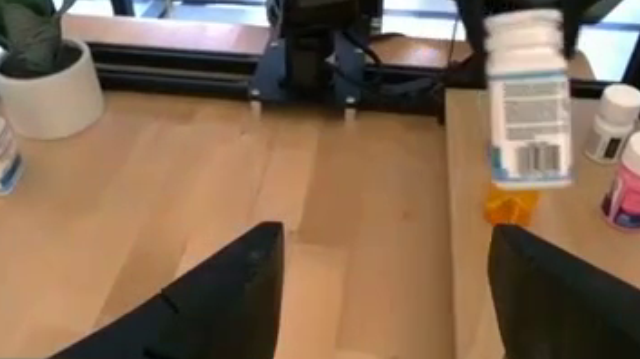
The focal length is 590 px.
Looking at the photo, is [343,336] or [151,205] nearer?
[343,336]

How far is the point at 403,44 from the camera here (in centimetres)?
80.5

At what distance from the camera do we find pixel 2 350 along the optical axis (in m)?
0.466

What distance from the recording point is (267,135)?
0.682 metres

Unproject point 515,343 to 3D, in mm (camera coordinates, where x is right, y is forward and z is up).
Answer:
(31, 93, -26)

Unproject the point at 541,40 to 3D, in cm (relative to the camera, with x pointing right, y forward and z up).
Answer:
(11.3, 29.4, 7.1)

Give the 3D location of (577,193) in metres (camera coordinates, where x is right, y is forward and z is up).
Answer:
(0.241, 0.542, -0.012)

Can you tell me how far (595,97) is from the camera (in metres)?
0.684

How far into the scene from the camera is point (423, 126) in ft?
2.303

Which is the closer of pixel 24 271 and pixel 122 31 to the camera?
pixel 24 271

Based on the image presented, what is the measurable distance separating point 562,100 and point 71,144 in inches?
21.47

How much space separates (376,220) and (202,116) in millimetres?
263

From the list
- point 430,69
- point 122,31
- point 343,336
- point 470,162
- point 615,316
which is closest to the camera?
point 615,316

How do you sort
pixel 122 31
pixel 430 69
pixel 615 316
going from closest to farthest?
pixel 615 316, pixel 430 69, pixel 122 31

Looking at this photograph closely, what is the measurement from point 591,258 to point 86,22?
76.0cm

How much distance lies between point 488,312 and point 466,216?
10.3 centimetres

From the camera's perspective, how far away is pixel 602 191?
21.31 inches

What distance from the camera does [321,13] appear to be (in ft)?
1.980

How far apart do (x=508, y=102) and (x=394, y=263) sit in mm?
266

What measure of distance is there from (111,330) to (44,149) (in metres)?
0.650

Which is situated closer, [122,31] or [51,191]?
[51,191]

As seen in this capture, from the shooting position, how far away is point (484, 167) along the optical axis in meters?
0.569

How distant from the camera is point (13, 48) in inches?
23.19
